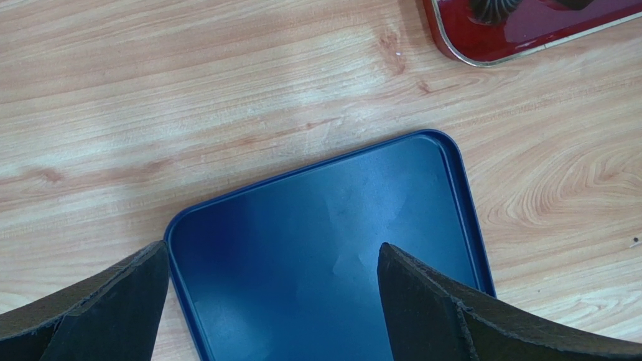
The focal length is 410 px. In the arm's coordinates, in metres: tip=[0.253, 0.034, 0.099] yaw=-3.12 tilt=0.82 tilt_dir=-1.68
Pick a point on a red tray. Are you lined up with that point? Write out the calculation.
Red tray: at (541, 25)
Where the gripper would land, going straight down: (254, 226)
Offset right in the image ≈ 0.182 m
Offset up in the image ≈ 0.126 m
Image right, in the arm's axes = (cos(yaw), sin(yaw)) = (cos(-3.12), sin(-3.12)) = (-1.000, -0.022)
Image up, in the arm's axes = (-sin(yaw), cos(yaw)) = (0.022, -1.000)
Move = offset right * image right + offset up * image up = 0.182 * (-1.000, -0.022) + 0.126 * (0.022, -1.000) = (-0.179, -0.130) m
Goal = tip + move = (0.253, 0.034) + (-0.179, -0.130) = (0.074, -0.096) m
Distance to move = sqrt((-0.179)^2 + (-0.130)^2) = 0.221 m
Lined up (within 0.02 m)? 0.221 >= 0.02, so no
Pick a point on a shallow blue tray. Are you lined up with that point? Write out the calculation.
Shallow blue tray: at (276, 243)
Where the gripper would land, going straight down: (254, 226)
Offset right in the image ≈ 0.013 m
Offset up in the image ≈ -0.011 m
Image right, in the arm's axes = (cos(yaw), sin(yaw)) = (cos(-3.12), sin(-3.12)) = (-1.000, -0.022)
Image up, in the arm's axes = (-sin(yaw), cos(yaw)) = (0.022, -1.000)
Move = offset right * image right + offset up * image up = 0.013 * (-1.000, -0.022) + (-0.011) * (0.022, -1.000) = (-0.013, 0.011) m
Goal = tip + move = (0.253, 0.034) + (-0.013, 0.011) = (0.240, 0.045) m
Distance to move = sqrt((-0.013)^2 + 0.011^2) = 0.017 m
Lined up (within 0.02 m)? 0.017 < 0.02, so yes
